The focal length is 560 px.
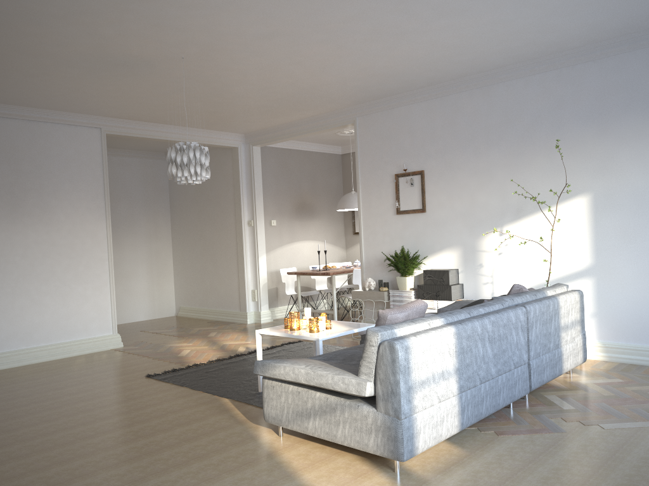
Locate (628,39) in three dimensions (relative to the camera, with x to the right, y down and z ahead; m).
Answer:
(2.55, -1.78, 4.71)

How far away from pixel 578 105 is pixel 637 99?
0.48 metres

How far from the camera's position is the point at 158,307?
9456 mm

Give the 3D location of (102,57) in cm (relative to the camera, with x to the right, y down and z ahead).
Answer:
(-183, -160, 462)

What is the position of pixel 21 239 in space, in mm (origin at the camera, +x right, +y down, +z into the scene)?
(-3292, -134, 6101)

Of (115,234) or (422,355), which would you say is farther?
(115,234)

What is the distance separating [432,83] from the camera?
592 centimetres

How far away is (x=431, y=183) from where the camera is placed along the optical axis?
20.3 feet

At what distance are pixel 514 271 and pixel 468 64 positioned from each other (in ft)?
6.72

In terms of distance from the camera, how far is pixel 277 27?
4.14 metres

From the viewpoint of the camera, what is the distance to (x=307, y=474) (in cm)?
290

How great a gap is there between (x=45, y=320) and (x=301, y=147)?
467 centimetres

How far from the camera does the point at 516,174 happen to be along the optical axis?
5.51 meters

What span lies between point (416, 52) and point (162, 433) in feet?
12.0

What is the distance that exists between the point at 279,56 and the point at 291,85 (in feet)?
3.10

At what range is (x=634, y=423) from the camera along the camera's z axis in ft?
11.2

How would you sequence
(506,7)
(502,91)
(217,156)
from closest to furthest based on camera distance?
(506,7) < (502,91) < (217,156)

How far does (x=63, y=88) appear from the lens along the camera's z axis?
5453mm

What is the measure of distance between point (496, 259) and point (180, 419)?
11.3 ft

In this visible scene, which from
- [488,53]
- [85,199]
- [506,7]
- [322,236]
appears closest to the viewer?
[506,7]

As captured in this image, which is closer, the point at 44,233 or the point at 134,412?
the point at 134,412

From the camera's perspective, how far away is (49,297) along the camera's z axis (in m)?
6.30
